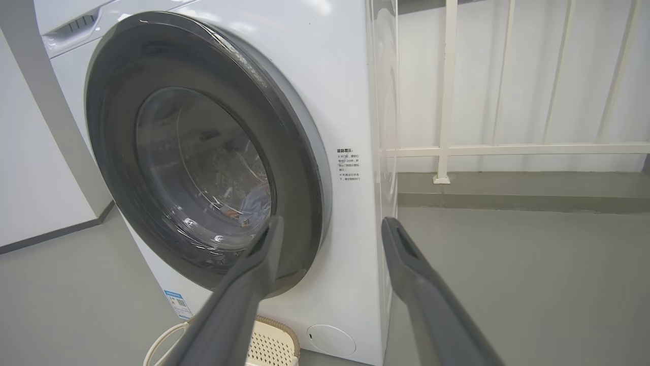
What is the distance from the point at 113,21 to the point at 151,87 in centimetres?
11.7

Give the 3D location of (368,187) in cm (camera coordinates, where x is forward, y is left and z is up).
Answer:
(33.3, -5.7, -0.9)

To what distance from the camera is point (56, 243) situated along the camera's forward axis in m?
1.19

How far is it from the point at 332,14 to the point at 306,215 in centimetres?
23.6

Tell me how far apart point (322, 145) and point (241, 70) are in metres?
0.13

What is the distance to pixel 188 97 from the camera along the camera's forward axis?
394 mm

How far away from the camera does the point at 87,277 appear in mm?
903

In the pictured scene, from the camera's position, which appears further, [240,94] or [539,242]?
[539,242]

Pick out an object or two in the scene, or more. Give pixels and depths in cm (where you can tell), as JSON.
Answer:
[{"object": "pale wall", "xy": [31, 168]}, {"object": "white railing", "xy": [446, 92], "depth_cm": 91.4}]

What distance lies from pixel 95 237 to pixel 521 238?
1.87 meters

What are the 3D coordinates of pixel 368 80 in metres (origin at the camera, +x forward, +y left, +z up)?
(0.286, -0.049, 0.117)

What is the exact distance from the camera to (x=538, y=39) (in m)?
0.81

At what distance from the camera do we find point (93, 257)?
103.0 centimetres

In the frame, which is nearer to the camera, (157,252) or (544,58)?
(157,252)

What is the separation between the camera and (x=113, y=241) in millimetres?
1145

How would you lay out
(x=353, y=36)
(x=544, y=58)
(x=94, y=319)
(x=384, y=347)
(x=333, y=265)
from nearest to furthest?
(x=353, y=36) < (x=333, y=265) < (x=384, y=347) < (x=94, y=319) < (x=544, y=58)

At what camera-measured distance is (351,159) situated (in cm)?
32.5

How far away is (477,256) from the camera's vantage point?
2.484 feet
